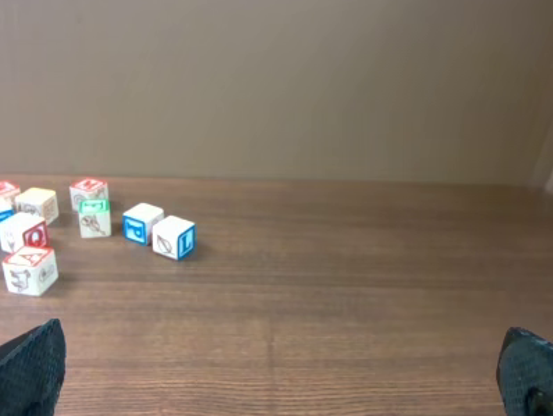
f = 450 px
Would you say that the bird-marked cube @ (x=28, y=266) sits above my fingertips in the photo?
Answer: yes
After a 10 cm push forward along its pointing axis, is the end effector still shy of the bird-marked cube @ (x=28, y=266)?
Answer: yes
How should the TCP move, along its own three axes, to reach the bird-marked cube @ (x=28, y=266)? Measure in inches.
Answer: 8.4 in to the left / 5.8 in down / 9.5 in forward
